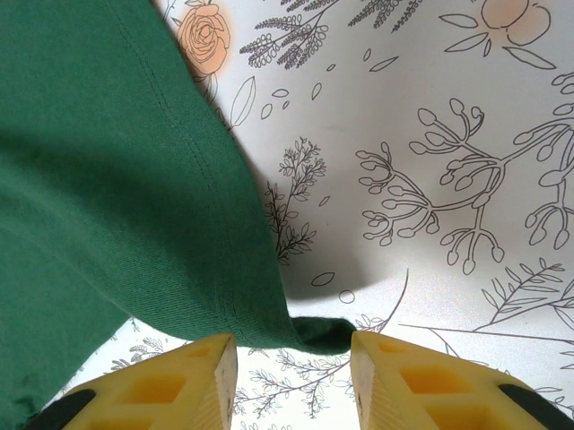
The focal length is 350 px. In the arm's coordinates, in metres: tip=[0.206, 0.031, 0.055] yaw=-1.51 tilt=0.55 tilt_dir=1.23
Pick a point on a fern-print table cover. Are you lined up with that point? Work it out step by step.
Fern-print table cover: pixel (404, 127)
Going straight down, the gripper lands at: (352, 284)
Error right in the image ≈ 0.016 m
Error up in the image ≈ 0.057 m
Image right, in the arm's axes = (cos(yaw), sin(yaw)) = (cos(-1.51), sin(-1.51)) = (0.061, -0.998)
Image up, in the arm's axes = (-sin(yaw), cos(yaw)) = (0.998, 0.061)
Move = error right · image right + error up · image up = 0.016 · (0.061, -0.998) + 0.057 · (0.998, 0.061) = (0.058, -0.012) m
Target = tip + move = (0.206, 0.031) + (0.058, -0.012) = (0.264, 0.019) m
Length of the move = √(0.058² + (-0.012)²) = 0.059 m
Lined up (within 0.02 m)? 0.059 ≥ 0.02, so no
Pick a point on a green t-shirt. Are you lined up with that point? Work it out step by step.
Green t-shirt: pixel (132, 212)
Going straight down, the gripper lands at: (352, 284)
Error right in the image ≈ -0.097 m
Error up in the image ≈ 0.023 m
Image right, in the arm's axes = (cos(yaw), sin(yaw)) = (cos(-1.51), sin(-1.51)) = (0.061, -0.998)
Image up, in the arm's axes = (-sin(yaw), cos(yaw)) = (0.998, 0.061)
Move = error right · image right + error up · image up = -0.097 · (0.061, -0.998) + 0.023 · (0.998, 0.061) = (0.017, 0.098) m
Target = tip + move = (0.206, 0.031) + (0.017, 0.098) = (0.223, 0.129) m
Length of the move = √(0.017² + 0.098²) = 0.099 m
Lined up (within 0.02 m)? 0.099 ≥ 0.02, so no
